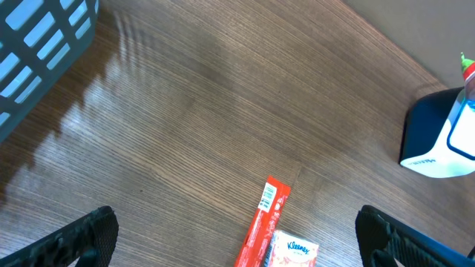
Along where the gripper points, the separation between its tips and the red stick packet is 0.17 meters.
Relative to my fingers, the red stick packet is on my right.
